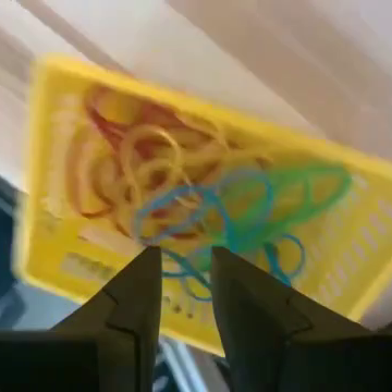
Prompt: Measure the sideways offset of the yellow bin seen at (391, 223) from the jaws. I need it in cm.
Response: About 8.4 cm right, I think.

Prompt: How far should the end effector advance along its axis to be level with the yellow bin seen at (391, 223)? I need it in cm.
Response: 3.3 cm forward.

